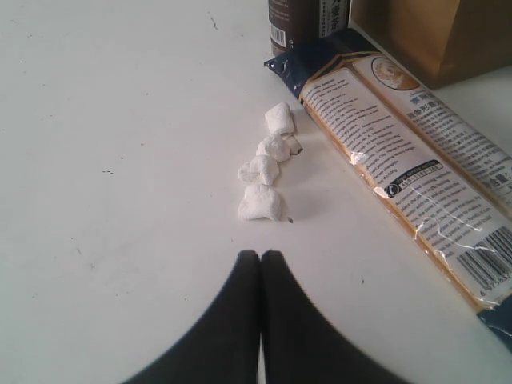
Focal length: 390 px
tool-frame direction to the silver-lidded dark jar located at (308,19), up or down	up
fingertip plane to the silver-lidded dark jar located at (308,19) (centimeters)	26
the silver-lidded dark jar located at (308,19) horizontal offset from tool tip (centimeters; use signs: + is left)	-4
